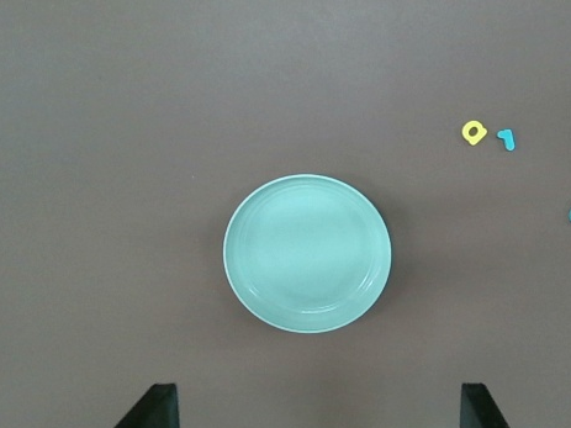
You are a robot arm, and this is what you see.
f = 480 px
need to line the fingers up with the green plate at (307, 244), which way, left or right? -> left
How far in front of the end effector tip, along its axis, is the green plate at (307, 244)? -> 16.4 inches
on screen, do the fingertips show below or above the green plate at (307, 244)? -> below
